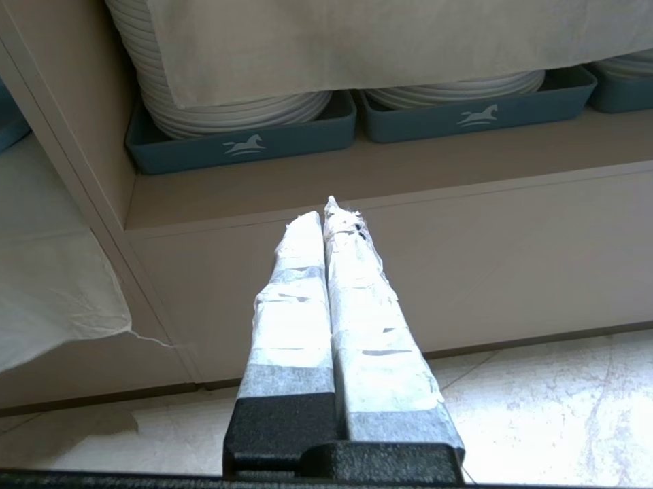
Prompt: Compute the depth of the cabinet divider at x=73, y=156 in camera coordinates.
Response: about 35.2 centimetres

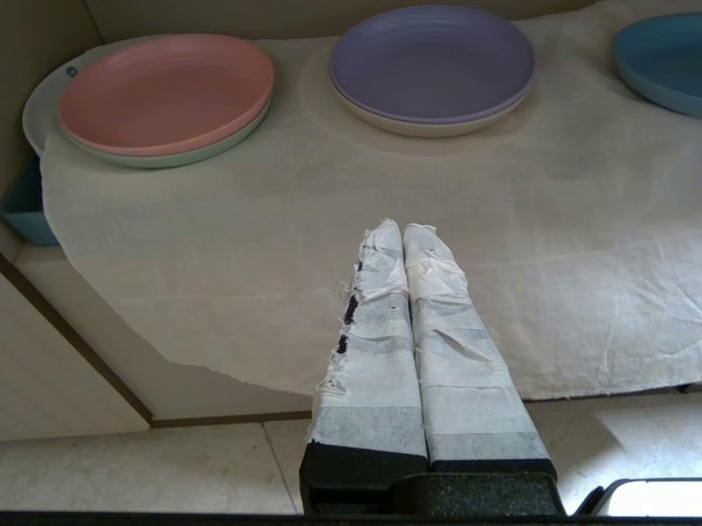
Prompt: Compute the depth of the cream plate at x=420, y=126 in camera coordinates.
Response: about 40.4 centimetres

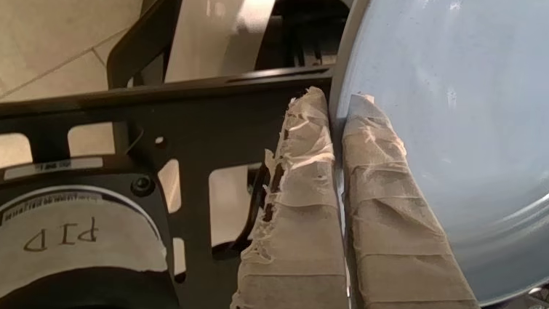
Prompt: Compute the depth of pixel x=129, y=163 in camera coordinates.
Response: about 22.4 centimetres

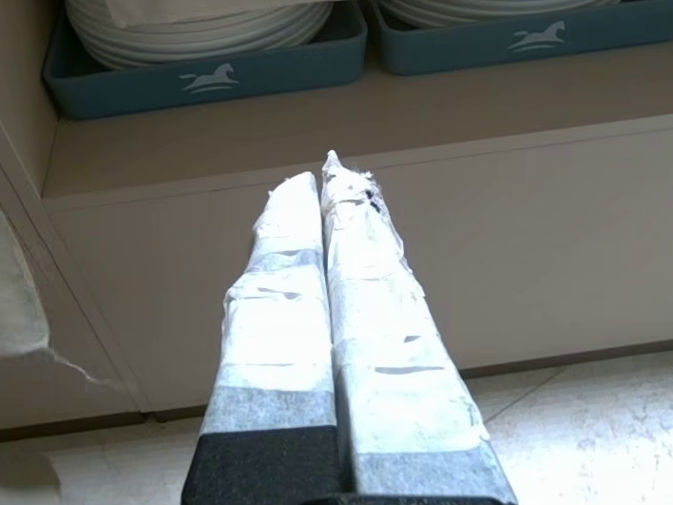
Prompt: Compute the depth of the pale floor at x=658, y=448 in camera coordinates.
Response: about 65.6 centimetres

